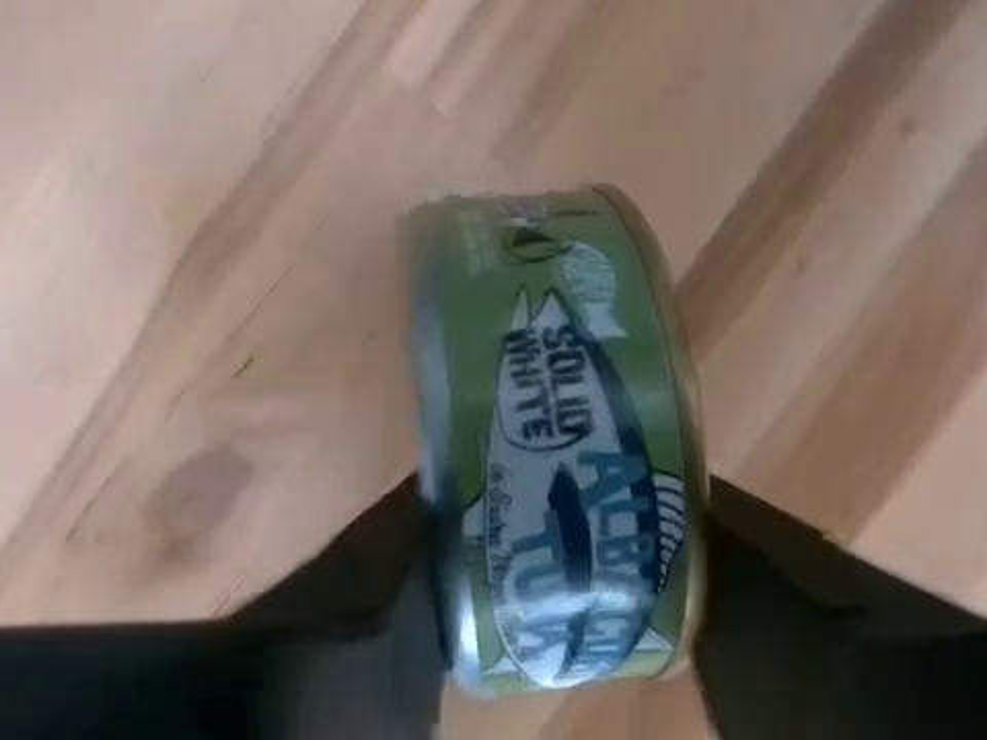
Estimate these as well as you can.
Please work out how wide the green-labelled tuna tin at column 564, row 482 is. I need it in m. 0.033 m.
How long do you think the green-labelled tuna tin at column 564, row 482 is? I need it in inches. 2.6 in.
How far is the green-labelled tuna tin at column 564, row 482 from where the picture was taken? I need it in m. 0.079 m.
